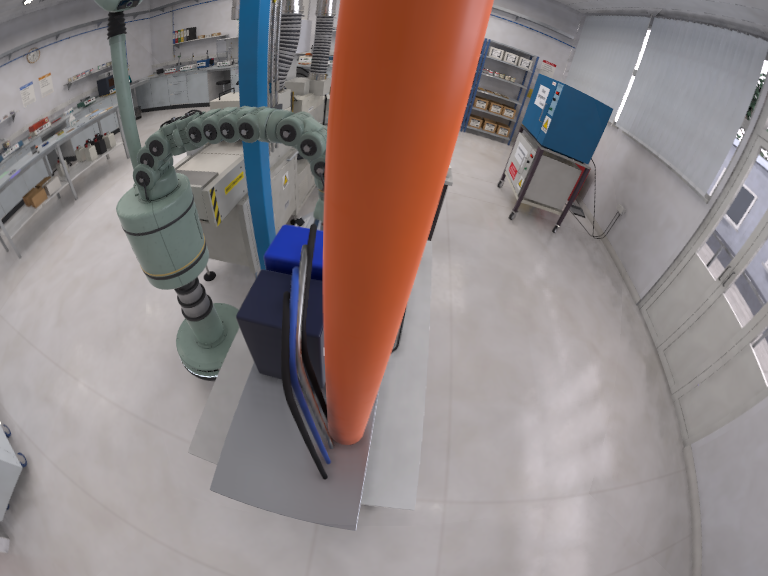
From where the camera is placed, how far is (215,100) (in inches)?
54.72

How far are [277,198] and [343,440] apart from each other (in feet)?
5.988

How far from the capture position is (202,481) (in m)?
1.112

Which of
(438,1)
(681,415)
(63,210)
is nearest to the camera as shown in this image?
(438,1)

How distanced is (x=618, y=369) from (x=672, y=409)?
0.812 m

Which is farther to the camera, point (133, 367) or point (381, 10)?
point (133, 367)

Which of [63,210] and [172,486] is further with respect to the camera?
[63,210]

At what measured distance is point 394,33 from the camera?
0.276ft

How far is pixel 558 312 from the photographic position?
7.467 feet

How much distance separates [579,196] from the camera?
395.8 cm

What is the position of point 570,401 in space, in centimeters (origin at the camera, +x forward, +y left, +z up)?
(171.7, -128.6, -78.3)

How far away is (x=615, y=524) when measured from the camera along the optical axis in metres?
1.097

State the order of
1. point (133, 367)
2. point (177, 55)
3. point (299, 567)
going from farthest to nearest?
point (177, 55)
point (133, 367)
point (299, 567)

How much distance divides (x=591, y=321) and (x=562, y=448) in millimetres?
1289

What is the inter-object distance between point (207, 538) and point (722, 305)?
3884 millimetres

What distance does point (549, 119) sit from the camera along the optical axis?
7.498ft

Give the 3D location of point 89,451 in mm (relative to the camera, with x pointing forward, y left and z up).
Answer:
(971, 1715, -952)

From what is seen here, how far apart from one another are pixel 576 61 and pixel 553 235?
3.878 m

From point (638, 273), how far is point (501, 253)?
69.93 inches

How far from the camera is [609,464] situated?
1.395 metres

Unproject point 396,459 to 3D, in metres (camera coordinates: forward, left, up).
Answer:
(0.690, -0.032, -0.439)

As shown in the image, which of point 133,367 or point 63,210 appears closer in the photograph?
point 133,367

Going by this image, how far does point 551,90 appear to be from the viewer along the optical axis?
2.220 m
